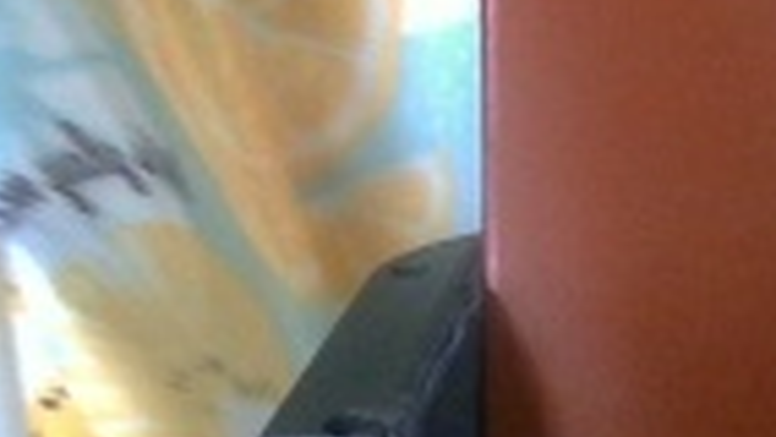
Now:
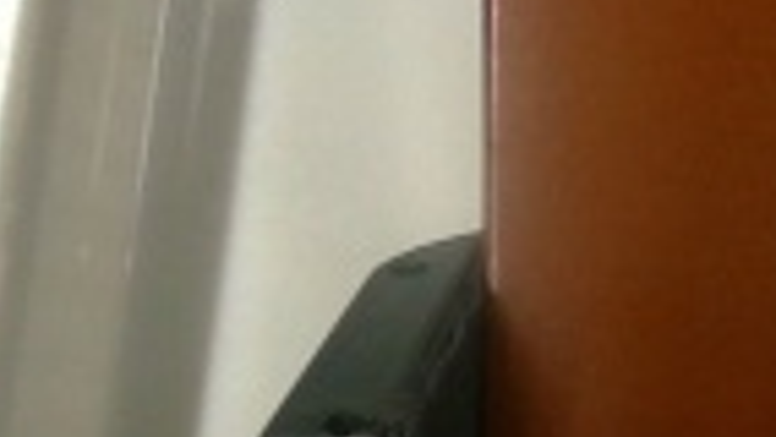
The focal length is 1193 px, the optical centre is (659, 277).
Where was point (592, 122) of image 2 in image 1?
moved
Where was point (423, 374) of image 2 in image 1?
on the gripper
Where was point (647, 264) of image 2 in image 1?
moved
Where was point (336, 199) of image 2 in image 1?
out of view
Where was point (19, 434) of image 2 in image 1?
out of view
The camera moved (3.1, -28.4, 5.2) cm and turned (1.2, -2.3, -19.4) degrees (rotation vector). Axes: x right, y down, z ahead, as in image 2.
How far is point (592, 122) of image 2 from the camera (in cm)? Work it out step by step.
In image 1: it moved, so can't triangulate
Depth by eye ≈ 8.5 cm
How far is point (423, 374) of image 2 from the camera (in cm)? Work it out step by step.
In image 1: it moves with the camera, so can't triangulate
Depth by eye ≈ 7.3 cm
